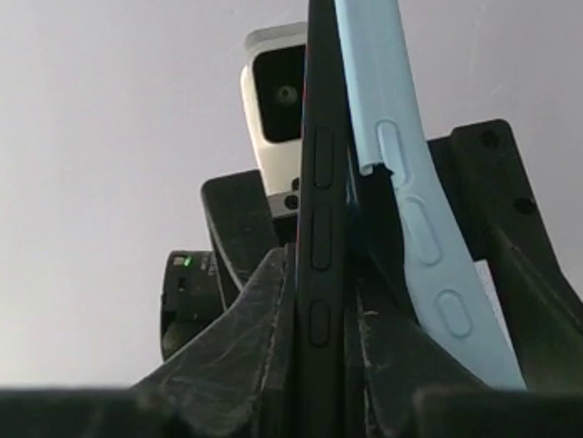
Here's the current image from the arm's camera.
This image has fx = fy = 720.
Which is nearest the camera out of pixel column 339, row 84 and pixel column 139, row 169? Answer: Pixel column 339, row 84
Find the real distance, not the image one, between pixel column 139, row 169 and pixel column 328, row 286. No need to be exact. Answer: About 60 centimeters
what depth is pixel column 50, row 254 at
No need to be exact. Answer: About 73 centimeters
From where the camera is, is pixel column 550, row 56 the more distant one compared to pixel column 328, row 286? Answer: Yes
What is the depth value of pixel column 555, row 99? No need to be exact. Answer: About 66 centimeters
